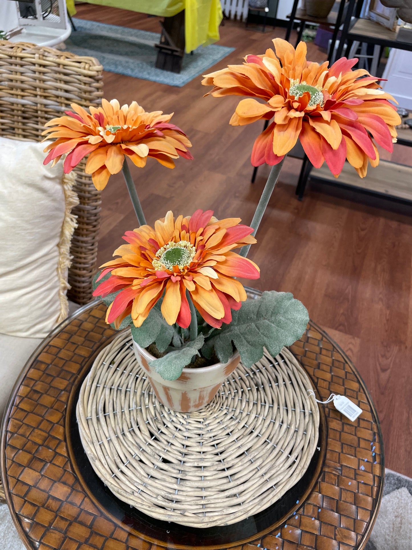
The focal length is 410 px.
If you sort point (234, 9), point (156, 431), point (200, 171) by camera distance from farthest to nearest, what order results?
point (234, 9) > point (200, 171) > point (156, 431)

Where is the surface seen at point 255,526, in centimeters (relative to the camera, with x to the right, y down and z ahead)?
(7, 36, 59)

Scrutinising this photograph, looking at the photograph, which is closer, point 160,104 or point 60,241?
point 60,241

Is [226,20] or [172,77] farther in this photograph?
[226,20]

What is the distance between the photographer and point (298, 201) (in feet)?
7.22

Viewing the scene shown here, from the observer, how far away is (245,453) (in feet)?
2.12

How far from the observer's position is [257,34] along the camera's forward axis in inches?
192

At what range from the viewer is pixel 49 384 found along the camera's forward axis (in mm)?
733

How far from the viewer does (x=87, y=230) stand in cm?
101

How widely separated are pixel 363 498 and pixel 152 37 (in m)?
4.68

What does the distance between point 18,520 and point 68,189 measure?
58 centimetres

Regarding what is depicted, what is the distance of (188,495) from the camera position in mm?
586

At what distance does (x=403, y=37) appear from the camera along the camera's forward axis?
1.71m

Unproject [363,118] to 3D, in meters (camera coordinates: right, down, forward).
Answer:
(0.15, -0.15, 0.40)

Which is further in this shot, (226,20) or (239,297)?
(226,20)

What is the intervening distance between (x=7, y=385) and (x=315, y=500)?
59 cm

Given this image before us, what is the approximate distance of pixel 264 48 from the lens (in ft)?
14.0

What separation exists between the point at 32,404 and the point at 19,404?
0.07 ft

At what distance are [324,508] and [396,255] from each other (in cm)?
155

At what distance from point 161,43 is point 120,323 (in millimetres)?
3664

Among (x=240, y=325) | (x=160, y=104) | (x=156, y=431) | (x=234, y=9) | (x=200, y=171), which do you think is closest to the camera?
(x=240, y=325)

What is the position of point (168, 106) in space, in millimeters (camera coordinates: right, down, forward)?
(-265, -1192, 2906)

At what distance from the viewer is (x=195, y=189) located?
7.23 ft
